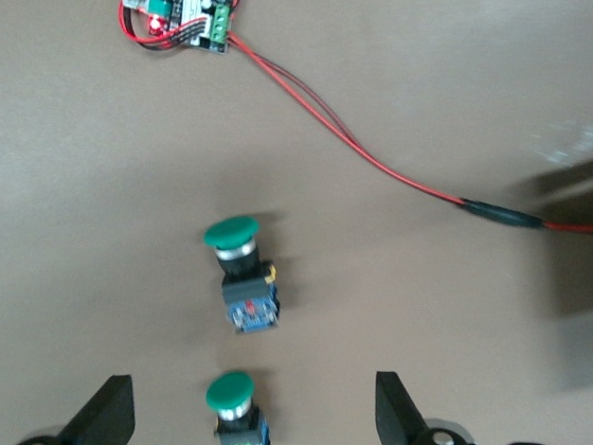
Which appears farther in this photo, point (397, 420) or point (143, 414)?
point (143, 414)

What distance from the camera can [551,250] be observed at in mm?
301

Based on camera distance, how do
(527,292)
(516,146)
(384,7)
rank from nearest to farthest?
(384,7)
(516,146)
(527,292)

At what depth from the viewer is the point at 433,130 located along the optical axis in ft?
0.906

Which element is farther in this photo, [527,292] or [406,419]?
[527,292]

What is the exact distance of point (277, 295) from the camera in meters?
0.315

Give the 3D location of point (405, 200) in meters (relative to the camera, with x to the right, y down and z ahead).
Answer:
(0.076, -0.015, 0.291)

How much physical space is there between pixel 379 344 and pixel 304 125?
7.10 inches

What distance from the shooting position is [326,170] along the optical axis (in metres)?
0.285

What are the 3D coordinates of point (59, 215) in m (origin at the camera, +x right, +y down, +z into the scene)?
(-0.175, -0.005, 0.296)

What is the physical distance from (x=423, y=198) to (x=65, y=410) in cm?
35.0

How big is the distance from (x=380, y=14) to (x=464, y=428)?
33.2cm

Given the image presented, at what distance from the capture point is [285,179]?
287mm

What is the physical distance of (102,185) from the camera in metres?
0.289

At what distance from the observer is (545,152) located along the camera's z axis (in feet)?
0.917

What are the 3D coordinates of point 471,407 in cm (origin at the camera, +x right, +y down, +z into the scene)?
(14.6, 15.5, 34.4)

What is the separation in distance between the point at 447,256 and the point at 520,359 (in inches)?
4.38

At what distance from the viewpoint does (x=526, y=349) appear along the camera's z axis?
1.070 feet

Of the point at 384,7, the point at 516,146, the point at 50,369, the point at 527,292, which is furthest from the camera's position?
the point at 50,369

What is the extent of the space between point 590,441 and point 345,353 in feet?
0.741

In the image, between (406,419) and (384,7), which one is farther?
(384,7)

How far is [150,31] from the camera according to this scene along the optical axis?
0.249 m

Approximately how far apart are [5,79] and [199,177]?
143 mm
